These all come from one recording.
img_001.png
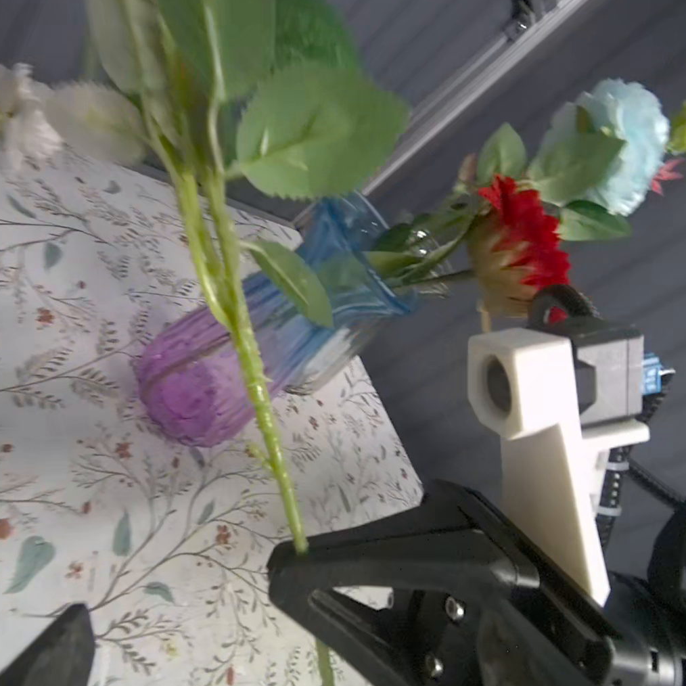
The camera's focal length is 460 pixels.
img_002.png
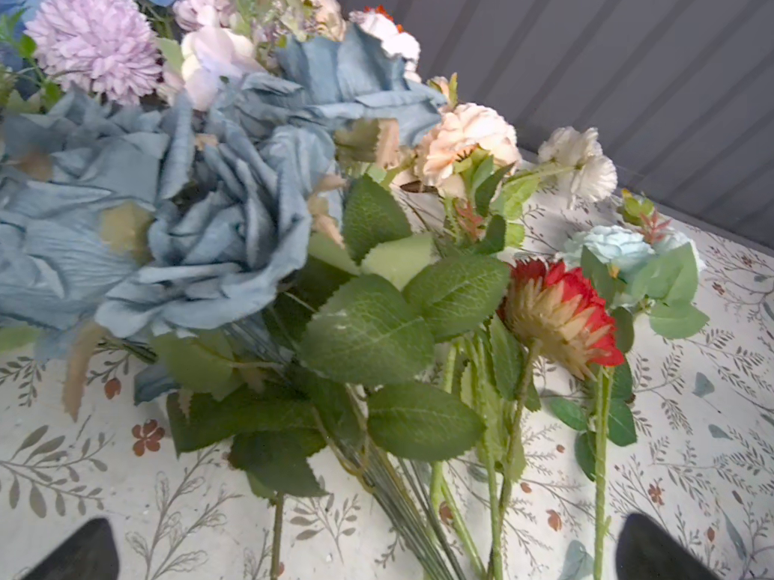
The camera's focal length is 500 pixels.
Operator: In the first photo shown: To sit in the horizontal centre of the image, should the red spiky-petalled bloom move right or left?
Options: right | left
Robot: left
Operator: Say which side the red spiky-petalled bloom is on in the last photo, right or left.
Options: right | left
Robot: right
